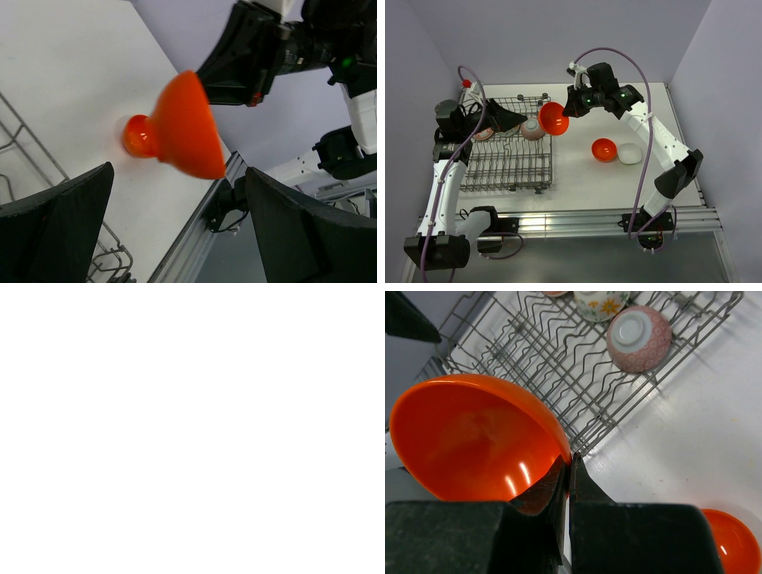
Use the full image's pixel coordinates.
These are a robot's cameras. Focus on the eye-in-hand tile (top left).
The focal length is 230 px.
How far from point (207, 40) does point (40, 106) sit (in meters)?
0.59

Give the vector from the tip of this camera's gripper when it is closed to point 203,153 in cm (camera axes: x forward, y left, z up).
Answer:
(4.0, -1.8, 0.9)

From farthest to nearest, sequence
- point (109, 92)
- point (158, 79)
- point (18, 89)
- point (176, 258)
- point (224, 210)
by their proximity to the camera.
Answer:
point (158, 79)
point (224, 210)
point (109, 92)
point (176, 258)
point (18, 89)

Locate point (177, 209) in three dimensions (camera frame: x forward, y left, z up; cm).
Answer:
(60.4, 2.8, -17.3)

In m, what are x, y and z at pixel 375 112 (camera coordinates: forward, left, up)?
(0.356, -0.293, 0.048)

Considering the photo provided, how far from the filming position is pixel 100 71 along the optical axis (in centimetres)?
60.7

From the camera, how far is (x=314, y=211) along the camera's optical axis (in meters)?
0.08

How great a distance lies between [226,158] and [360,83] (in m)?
0.62

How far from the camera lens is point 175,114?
0.20 metres

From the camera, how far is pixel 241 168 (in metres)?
0.94

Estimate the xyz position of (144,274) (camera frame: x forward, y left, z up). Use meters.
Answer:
(0.468, 0.089, -0.268)

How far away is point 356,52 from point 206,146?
229 millimetres

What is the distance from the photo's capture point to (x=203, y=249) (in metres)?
0.61

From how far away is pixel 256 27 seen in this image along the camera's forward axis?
0.22 meters

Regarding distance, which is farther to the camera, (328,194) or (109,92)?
(328,194)

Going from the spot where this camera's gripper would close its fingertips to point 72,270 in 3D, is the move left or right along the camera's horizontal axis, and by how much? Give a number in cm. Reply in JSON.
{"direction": "left", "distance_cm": 4.4}

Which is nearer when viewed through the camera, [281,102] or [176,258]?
[176,258]

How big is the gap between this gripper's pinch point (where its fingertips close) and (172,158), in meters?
0.06

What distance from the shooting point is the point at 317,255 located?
0.217ft

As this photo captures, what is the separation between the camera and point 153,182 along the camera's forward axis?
58.5cm

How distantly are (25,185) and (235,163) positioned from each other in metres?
0.71

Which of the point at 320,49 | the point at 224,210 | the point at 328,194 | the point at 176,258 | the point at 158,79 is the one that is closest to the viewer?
the point at 320,49

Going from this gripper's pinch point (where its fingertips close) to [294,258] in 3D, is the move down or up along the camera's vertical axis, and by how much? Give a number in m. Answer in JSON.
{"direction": "down", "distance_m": 0.023}

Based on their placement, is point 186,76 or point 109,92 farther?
point 109,92

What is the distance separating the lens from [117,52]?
0.68 metres

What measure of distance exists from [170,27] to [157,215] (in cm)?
68.3

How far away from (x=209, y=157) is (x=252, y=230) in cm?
72.5
